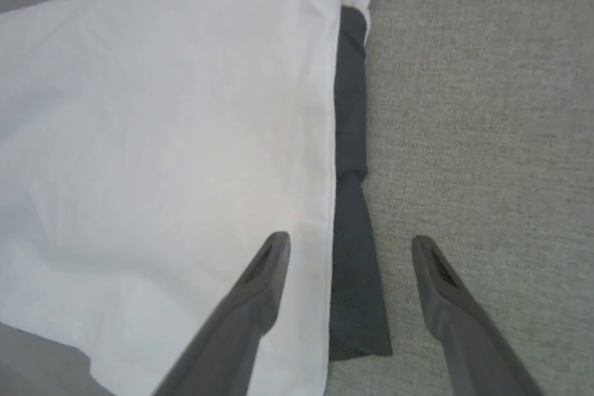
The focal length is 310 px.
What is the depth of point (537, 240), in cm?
9.8
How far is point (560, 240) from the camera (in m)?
0.096
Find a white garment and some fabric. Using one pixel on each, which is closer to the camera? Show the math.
White garment: at (131, 112), depth ≈ 16.0 cm
Fabric: at (359, 326), depth ≈ 12.1 cm
Compare the depths: 12.1 < 16.0
Closer: fabric
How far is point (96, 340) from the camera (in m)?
0.166
